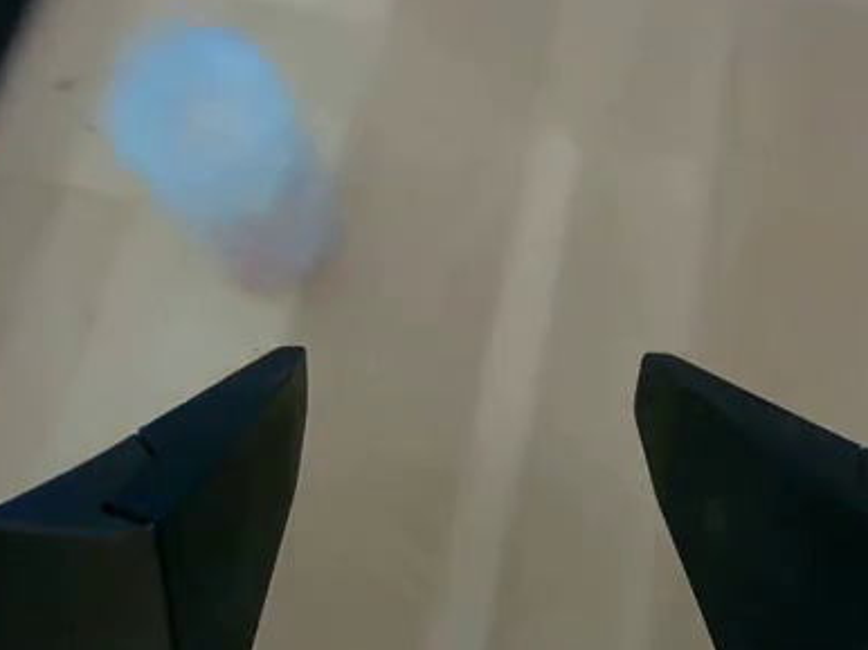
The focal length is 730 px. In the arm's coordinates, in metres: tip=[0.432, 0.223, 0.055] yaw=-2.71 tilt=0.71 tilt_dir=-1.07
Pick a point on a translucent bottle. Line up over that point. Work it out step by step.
Translucent bottle: at (270, 194)
Spot straight below the gripper: (469, 434)
Error right in the image ≈ -0.048 m
Error up in the image ≈ 0.060 m
Image right, in the arm's axes = (cos(yaw), sin(yaw)) = (cos(-2.71), sin(-2.71)) = (-0.908, -0.418)
Image up, in the arm's axes = (-sin(yaw), cos(yaw)) = (0.418, -0.908)
Move = error right · image right + error up · image up = -0.048 · (-0.908, -0.418) + 0.060 · (0.418, -0.908) = (0.069, -0.034) m
Goal = tip + move = (0.432, 0.223) + (0.069, -0.034) = (0.501, 0.189) m
Distance to move = √(0.069² + (-0.034)²) = 0.077 m
Lined up before moving (within 0.02 m)? 0.077 ≥ 0.02, so no
